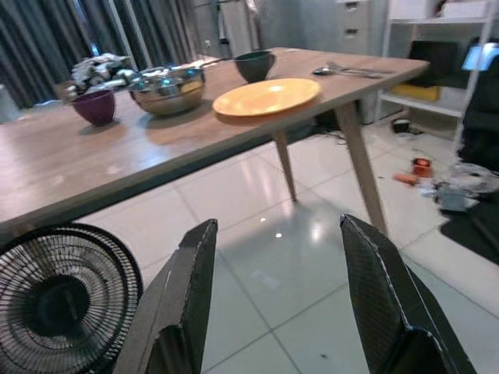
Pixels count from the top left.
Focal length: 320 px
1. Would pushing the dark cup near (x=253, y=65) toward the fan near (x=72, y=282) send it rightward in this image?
No.
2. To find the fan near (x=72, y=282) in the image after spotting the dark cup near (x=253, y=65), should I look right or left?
Left.
